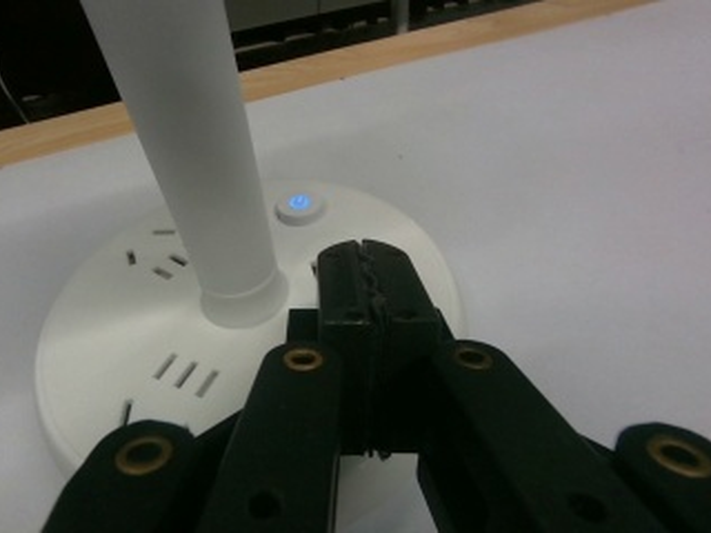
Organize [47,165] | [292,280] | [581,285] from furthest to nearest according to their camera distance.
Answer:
1. [47,165]
2. [581,285]
3. [292,280]

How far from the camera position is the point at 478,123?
0.252m

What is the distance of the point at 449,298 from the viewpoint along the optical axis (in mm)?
130

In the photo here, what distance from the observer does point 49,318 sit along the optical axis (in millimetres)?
127

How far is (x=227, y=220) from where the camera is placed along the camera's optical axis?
0.341 feet

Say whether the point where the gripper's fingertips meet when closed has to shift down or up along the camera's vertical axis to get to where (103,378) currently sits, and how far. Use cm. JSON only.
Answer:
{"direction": "down", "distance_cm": 2.0}

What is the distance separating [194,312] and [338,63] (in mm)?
281

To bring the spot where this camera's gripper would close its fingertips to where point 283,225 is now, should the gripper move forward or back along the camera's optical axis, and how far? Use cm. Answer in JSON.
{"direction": "forward", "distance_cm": 3.8}

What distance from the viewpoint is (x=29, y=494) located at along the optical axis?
0.122 metres

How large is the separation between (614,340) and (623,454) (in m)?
0.107

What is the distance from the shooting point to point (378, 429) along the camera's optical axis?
8.2 centimetres

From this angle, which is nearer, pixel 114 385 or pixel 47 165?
pixel 114 385

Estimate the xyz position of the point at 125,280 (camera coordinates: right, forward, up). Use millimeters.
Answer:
(-68, 136, -4)

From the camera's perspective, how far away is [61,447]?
0.102 m

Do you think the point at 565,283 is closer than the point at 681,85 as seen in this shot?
Yes

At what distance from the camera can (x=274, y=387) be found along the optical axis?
0.215 ft

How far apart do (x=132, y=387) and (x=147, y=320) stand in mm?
20

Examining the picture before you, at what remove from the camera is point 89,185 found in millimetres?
227

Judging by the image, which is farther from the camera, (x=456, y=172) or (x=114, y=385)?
(x=456, y=172)

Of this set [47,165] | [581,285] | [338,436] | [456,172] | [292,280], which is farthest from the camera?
[47,165]

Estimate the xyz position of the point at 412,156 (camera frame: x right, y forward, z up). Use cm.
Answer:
(2.6, 23.2, 5.2)

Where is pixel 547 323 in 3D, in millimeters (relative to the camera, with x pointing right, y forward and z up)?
(61, 159, -18)

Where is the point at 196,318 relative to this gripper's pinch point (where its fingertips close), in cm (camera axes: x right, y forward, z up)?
(-4.2, 1.1, -0.6)

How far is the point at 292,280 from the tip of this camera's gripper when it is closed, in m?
0.027

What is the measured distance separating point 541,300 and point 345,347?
108 mm

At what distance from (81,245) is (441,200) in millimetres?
153

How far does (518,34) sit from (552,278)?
10.02 inches
